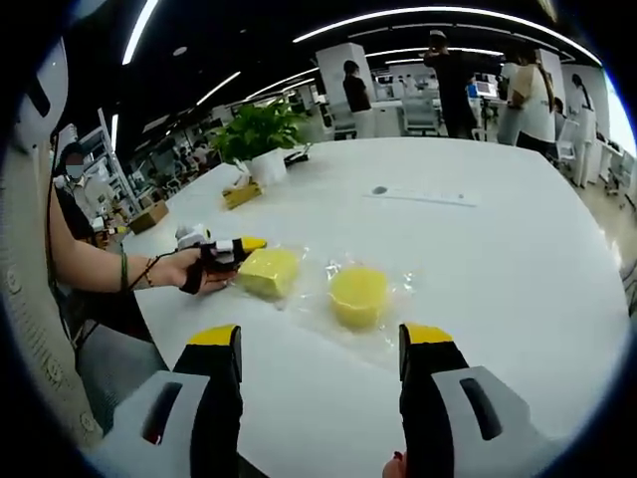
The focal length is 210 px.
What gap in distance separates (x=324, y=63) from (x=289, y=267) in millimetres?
5860

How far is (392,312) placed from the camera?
0.856 feet

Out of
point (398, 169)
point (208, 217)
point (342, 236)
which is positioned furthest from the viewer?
point (208, 217)

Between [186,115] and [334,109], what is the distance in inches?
169.51

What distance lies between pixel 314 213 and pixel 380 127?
2.87 m

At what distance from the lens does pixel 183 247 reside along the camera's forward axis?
1.186 feet

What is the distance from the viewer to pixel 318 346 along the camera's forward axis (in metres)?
0.25

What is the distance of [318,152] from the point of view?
100.4cm

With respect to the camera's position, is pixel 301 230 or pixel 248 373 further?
pixel 301 230

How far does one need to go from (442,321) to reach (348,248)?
0.705ft

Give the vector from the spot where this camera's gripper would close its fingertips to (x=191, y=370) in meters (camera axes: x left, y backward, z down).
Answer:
(0.062, 0.069, -0.002)

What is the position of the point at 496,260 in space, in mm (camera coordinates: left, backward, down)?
(-294, -258, 42)

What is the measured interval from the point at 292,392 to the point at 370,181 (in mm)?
550

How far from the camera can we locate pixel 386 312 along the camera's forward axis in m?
0.26

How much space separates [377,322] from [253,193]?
62.6 cm

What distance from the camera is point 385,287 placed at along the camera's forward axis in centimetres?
25.4

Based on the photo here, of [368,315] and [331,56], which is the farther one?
[331,56]

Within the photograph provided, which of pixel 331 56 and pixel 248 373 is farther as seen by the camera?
pixel 331 56

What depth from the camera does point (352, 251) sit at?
381 mm

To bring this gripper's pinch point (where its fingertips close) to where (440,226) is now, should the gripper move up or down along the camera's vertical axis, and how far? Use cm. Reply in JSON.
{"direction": "up", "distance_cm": 7.3}

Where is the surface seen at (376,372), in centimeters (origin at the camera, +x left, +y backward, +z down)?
(-6.6, -20.1, 16.1)

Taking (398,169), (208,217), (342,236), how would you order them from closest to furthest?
(342,236) < (398,169) < (208,217)

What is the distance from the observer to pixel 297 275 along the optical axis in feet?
1.19

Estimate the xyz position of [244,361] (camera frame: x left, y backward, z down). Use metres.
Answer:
(0.110, -0.250, 0.183)

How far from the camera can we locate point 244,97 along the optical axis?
480.5 centimetres

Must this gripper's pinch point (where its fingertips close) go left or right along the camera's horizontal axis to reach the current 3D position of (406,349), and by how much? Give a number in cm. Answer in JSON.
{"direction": "right", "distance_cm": 2.7}

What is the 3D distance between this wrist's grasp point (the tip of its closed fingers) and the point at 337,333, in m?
0.15
